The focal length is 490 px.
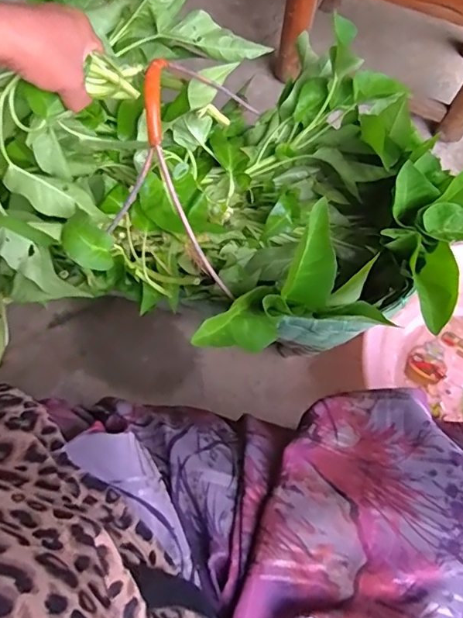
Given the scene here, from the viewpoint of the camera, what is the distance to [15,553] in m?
0.191

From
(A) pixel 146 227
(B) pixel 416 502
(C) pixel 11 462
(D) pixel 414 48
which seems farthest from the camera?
(D) pixel 414 48

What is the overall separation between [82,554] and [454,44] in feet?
3.811

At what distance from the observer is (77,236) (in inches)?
17.63

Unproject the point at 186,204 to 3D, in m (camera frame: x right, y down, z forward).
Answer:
(-0.053, -0.127, 0.577)

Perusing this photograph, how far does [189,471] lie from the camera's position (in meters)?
0.375

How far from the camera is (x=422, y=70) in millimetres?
957

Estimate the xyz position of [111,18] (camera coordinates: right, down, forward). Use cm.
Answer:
(-15.4, -37.1, 58.3)

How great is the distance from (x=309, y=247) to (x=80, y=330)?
1.461ft

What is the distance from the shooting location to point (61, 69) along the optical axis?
37.0cm

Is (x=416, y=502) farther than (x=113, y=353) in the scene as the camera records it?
No

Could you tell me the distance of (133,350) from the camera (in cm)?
78.9

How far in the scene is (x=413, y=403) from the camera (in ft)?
1.261

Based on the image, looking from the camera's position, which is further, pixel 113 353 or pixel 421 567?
pixel 113 353

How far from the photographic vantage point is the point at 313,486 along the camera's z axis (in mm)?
358

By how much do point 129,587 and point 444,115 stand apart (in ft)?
2.881

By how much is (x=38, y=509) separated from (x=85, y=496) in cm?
11.1

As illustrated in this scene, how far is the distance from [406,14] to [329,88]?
2.050 feet

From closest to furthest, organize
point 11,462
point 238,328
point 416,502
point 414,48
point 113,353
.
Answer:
1. point 11,462
2. point 416,502
3. point 238,328
4. point 113,353
5. point 414,48

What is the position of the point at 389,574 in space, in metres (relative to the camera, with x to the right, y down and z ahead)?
(0.100, 0.162, 0.335)

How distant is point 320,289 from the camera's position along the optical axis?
503 mm

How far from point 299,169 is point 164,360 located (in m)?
0.347

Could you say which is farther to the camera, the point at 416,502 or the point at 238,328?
the point at 238,328
